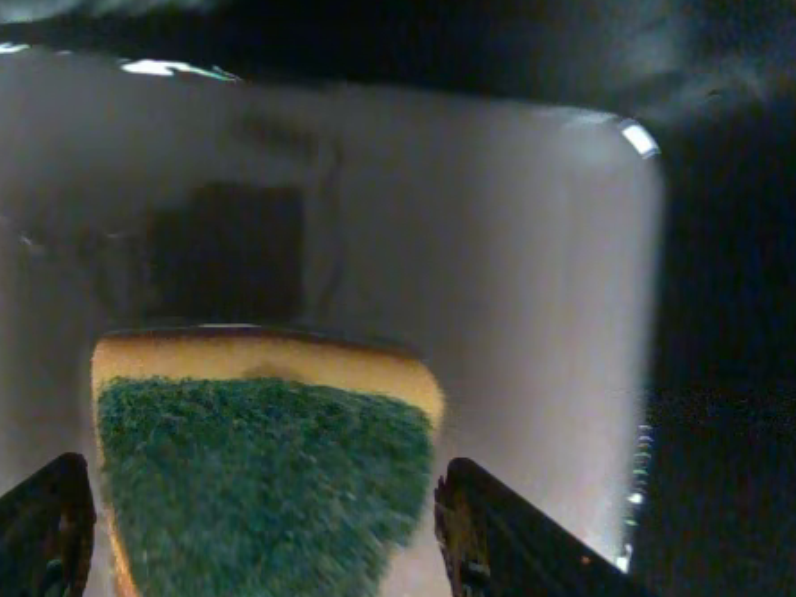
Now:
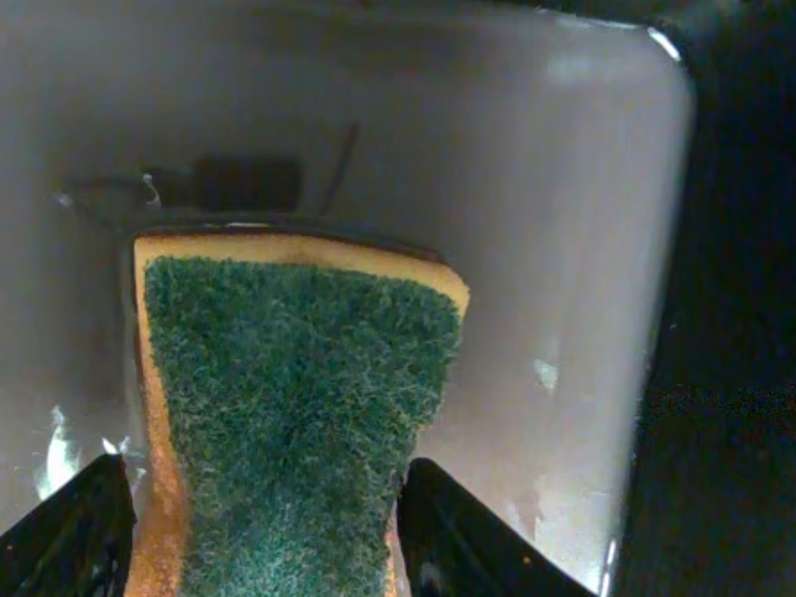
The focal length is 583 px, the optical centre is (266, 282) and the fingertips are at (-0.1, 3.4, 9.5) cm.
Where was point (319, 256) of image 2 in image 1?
[284, 369]
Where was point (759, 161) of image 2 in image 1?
[735, 253]
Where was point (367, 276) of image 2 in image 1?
[335, 392]
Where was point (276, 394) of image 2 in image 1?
[242, 516]
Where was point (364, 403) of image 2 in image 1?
[334, 527]
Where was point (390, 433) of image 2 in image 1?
[363, 562]
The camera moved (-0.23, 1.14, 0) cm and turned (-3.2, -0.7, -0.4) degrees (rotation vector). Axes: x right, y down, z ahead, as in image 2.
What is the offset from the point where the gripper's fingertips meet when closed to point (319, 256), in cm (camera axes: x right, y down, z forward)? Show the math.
In image 1: (284, 369)
Lens distortion: small
Without the rotation = (284, 369) rotated by (3.2, 0.7, 0.4) degrees = (290, 336)
Parallax in y = 336 - 256 = 80 px
Pixels from centre = 336 - 282 = 54 px
Depth = (focal length * move down - pixels from centre * move ahead) / parallax = (583 * 1.14 - 54 * 0) / 80 = (664.62 - 0) / 80 = 664.62 / 80 = 8.3 cm
Right of the camera = (x - centre x) * depth / focal length = (319 - 266) * 8.3 / 583 = 0.8 cm
Down from the camera = (y - centre y) * depth / focal length = (256 - 282) * 8.3 / 583 = -0.4 cm
From the fingertips = (right, down, depth) - fingertips = (0.8, -0.4, 8.3) - (-0.1, 3.4, 9.5) = (0.9, -3.8, -1.2) cm
Is that point where the fingertips would close? no
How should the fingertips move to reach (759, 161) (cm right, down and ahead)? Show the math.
In image 1: (735, 253)
Lens distortion: small
Without the rotation = (735, 253) rotated by (3.2, 0.7, 0.4) degrees = (749, 223)
Parallax in y = 223 - 161 = 62 px
Pixels from centre = 223 - 282 = -59 px
Depth = (focal length * move down - pixels from centre * move ahead) / parallax = (583 * 1.14 - (-59) * 0) / 62 = (664.62 - 0) / 62 = 664.62 / 62 = 10.7 cm
Right of the camera ~ 9.2 cm
Down from the camera ~ -2.2 cm
From the fingertips = (right, down, depth) - fingertips = (9.2, -2.2, 10.7) - (-0.1, 3.4, 9.5) = (9.3, -5.6, 1.2) cm
Is that point where the fingertips would close? no
